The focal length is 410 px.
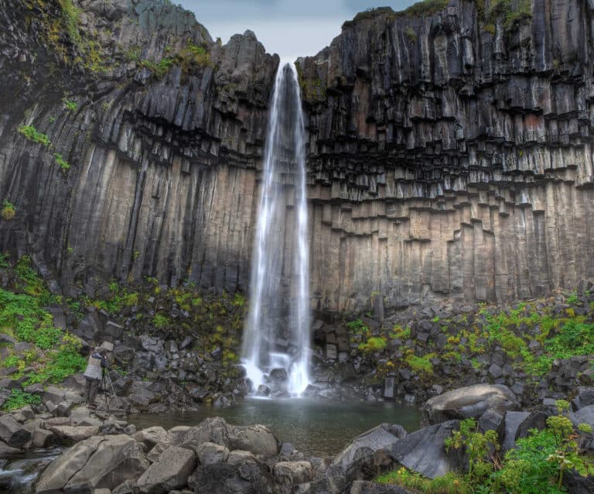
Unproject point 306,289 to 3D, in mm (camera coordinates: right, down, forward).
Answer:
(608, 2652, 26000)

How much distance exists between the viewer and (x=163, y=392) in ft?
47.4

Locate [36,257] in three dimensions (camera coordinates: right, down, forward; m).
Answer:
(-11.02, 0.44, 17.50)

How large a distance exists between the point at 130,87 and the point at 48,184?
696 centimetres

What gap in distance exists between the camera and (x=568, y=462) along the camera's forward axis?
4145 millimetres

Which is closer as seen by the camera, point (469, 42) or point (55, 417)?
point (55, 417)

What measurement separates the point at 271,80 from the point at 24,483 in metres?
24.6

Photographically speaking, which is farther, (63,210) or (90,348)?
(63,210)

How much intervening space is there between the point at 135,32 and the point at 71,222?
455 inches

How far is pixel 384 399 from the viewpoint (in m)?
18.9

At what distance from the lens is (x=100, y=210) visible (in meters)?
20.9

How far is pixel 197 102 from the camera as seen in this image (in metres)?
23.9

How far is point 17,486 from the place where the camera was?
675 cm

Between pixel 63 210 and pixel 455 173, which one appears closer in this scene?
pixel 63 210

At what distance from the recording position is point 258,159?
2628 centimetres

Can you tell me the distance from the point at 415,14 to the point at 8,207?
24864mm

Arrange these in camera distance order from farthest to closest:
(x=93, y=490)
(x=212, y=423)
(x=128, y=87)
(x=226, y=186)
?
(x=226, y=186)
(x=128, y=87)
(x=212, y=423)
(x=93, y=490)

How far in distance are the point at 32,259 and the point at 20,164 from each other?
4053mm

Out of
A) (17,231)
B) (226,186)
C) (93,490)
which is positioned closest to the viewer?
(93,490)

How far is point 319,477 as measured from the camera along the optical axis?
24.7 ft

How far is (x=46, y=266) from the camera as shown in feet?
57.7

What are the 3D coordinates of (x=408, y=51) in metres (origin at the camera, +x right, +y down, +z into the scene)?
(6.79, -11.86, 25.09)

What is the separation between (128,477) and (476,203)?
2402 centimetres
